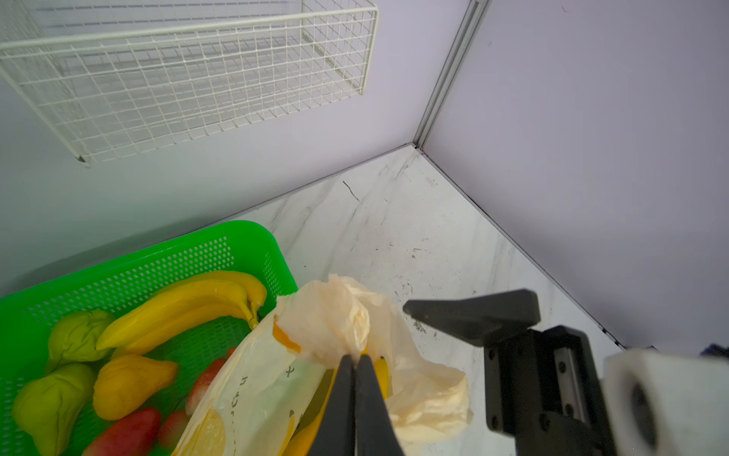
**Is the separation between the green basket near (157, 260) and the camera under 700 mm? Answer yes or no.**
yes

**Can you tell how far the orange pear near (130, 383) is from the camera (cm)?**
roughly 31.5 cm

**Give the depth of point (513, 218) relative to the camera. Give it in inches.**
roughly 27.1 in

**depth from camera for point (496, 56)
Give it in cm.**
roughly 58.0 cm

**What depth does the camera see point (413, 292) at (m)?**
roughly 0.527 m

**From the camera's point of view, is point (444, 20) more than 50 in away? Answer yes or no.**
no

